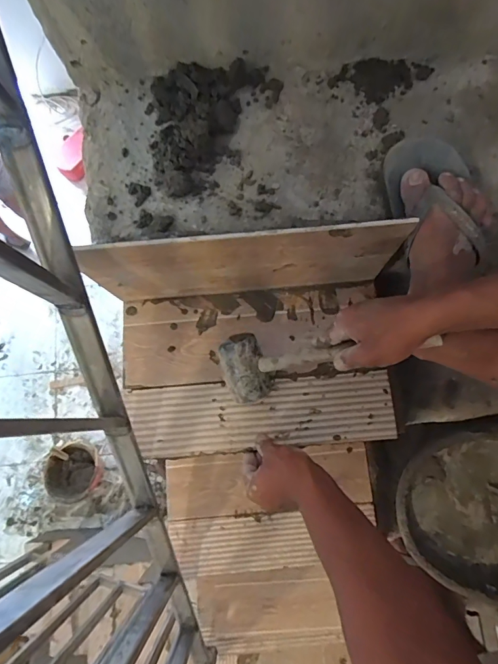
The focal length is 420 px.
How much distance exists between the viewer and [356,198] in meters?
0.515

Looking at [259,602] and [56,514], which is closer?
[259,602]

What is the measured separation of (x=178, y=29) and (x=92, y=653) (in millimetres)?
1922

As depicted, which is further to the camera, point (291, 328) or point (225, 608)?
point (225, 608)

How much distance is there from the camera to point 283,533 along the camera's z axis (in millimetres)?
813

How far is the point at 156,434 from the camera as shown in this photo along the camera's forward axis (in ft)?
2.053

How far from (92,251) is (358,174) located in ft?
1.093

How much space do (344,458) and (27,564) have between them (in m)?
1.827

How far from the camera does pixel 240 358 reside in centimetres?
56.8

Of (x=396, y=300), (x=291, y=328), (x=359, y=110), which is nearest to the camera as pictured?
(x=396, y=300)

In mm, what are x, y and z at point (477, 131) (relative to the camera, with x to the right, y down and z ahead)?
(293, -257, 523)

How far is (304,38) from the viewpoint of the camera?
1.654ft

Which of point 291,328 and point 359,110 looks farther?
point 291,328

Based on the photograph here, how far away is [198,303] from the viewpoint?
66.5cm

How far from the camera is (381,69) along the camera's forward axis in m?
0.534

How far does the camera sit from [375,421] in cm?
61.2

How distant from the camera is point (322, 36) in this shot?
0.500 meters

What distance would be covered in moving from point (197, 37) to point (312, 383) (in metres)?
0.476

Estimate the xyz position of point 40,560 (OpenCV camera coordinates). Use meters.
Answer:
(-0.937, 1.024, 1.954)

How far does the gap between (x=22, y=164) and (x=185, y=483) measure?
2.132 ft

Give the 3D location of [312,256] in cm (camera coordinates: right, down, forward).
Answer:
(8.2, -9.6, 53.1)

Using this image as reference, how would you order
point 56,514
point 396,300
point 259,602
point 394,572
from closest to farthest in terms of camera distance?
point 394,572 < point 396,300 < point 259,602 < point 56,514

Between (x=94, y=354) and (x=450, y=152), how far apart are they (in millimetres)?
481
